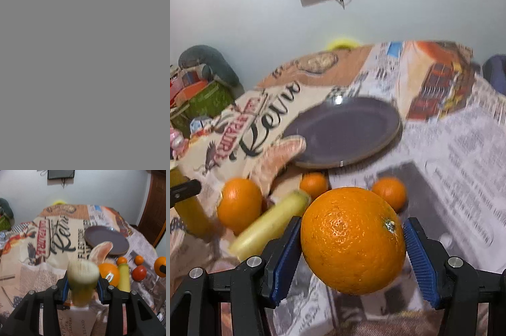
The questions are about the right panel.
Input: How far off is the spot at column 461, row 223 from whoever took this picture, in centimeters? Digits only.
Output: 17
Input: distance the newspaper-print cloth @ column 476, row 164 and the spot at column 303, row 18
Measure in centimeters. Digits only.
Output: 139
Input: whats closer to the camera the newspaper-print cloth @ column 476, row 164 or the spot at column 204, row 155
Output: newspaper-print cloth @ column 476, row 164
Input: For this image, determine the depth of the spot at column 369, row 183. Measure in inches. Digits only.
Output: 10
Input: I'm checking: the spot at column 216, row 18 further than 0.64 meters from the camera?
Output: yes
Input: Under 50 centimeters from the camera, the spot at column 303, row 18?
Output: no
